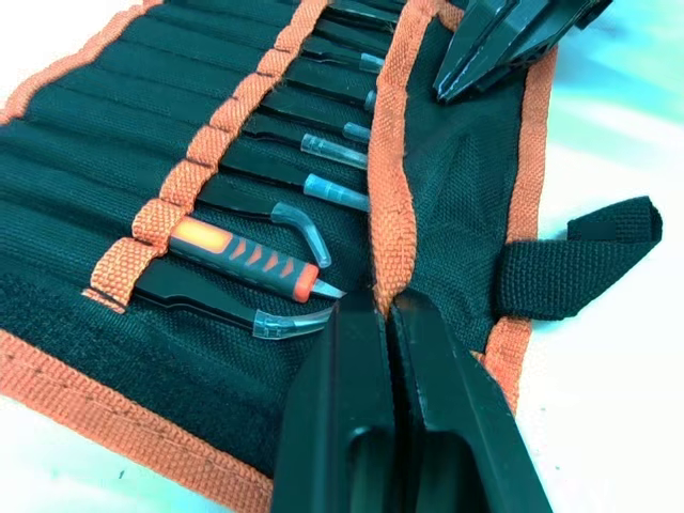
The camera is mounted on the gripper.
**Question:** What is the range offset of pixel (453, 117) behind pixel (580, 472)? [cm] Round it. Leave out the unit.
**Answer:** 5

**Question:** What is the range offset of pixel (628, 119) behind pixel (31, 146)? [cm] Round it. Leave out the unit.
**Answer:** 4

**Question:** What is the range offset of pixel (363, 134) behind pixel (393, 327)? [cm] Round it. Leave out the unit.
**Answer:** 6

